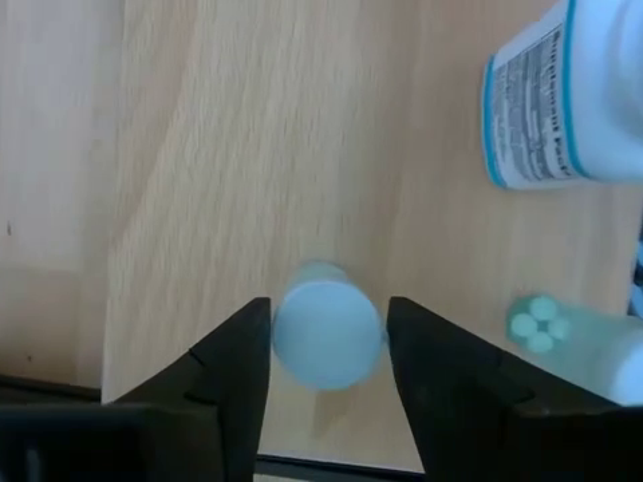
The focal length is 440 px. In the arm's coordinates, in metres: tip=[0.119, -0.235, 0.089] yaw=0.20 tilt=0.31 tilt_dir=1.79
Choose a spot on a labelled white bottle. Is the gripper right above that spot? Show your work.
Labelled white bottle: at (606, 93)
Going straight down, the gripper lands at: (327, 320)
Offset right in the picture ≈ 0.059 m
Offset up in the picture ≈ 0.052 m
Picture right, in the arm's axes = (cos(yaw), sin(yaw)) = (cos(0.20), sin(0.20)) = (0.980, 0.199)
Picture up, in the arm's axes = (-sin(yaw), cos(yaw)) = (-0.199, 0.980)
Move = offset right * picture right + offset up * picture up = 0.059 * (0.980, 0.199) + 0.052 * (-0.199, 0.980) = (0.047, 0.063) m
Target = tip + move = (0.119, -0.235) + (0.047, 0.063) = (0.166, -0.172) m
Length of the move = sqrt(0.047^2 + 0.063^2) = 0.079 m
Lined up (within 0.02 m)? 0.079 >= 0.02, so no
